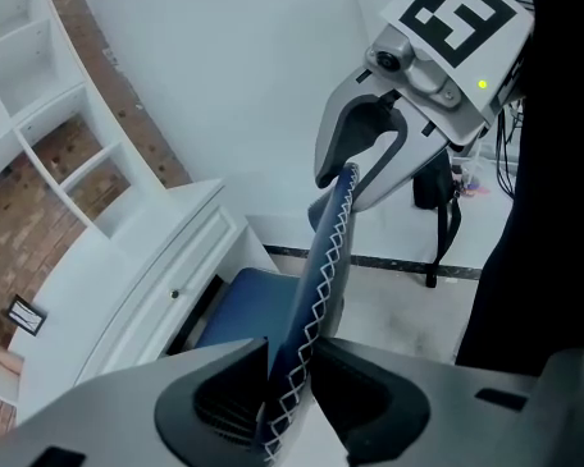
From where the picture was taken, pixel (x=258, y=201) is about nine hundred seventy-six millimetres away.
In this photo, of pixel (x=287, y=160) and pixel (x=325, y=242), the more distant one is pixel (x=287, y=160).
Pixel (x=425, y=133) has a depth from the camera of one hundred seventeen millimetres.
